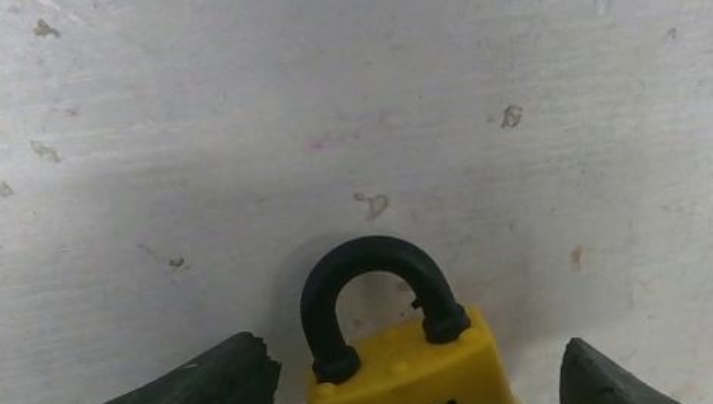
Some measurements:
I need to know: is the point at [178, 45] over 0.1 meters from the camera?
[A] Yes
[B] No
[A]
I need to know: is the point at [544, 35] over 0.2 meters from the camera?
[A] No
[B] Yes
[A]
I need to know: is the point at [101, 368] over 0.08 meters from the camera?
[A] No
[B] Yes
[B]
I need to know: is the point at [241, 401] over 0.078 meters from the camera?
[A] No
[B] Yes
[B]
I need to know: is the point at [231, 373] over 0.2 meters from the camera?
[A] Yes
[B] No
[B]
